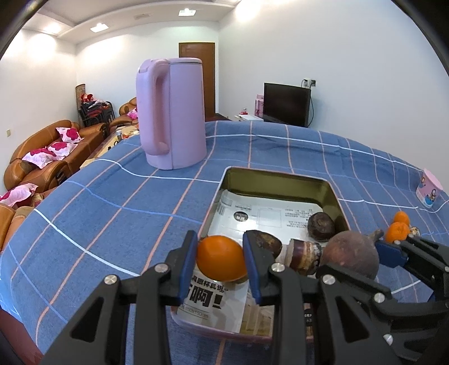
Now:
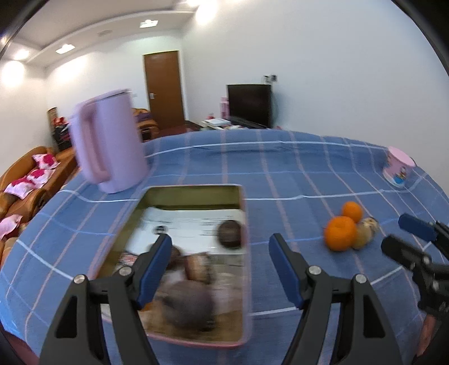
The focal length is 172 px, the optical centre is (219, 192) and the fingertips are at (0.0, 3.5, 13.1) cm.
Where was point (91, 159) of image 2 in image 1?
[155, 126]
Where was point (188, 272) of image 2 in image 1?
[299, 261]
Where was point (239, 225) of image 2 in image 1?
[331, 219]
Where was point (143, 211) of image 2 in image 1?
[221, 193]
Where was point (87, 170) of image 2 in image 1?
[148, 137]
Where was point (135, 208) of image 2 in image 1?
[219, 187]
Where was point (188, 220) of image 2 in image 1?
[269, 209]
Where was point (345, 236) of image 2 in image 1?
[403, 239]
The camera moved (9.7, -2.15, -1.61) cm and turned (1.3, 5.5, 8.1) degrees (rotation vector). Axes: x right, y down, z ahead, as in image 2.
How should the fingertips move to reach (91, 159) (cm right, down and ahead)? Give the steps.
In image 1: (155, 126)
Lens distortion: too large to triangulate
Estimated depth ≈ 23.9 cm
Right of the camera ≈ -22.8 cm
Down from the camera ≈ -5.8 cm
Offset = (right, down, depth) - fingertips = (-22.8, -5.8, 23.9) - (0.0, 3.5, 13.1) = (-22.8, -9.3, 10.8) cm
Between the fingers? no
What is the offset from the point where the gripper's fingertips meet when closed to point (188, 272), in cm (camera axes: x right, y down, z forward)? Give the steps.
In image 1: (299, 261)
Lens distortion: too large to triangulate
Estimated depth ≈ 15.2 cm
Right of the camera ≈ -3.0 cm
Down from the camera ≈ 7.8 cm
Offset = (right, down, depth) - fingertips = (-3.0, 7.8, 15.2) - (0.0, 3.5, 13.1) = (-3.0, 4.3, 2.1) cm
Between the fingers? no
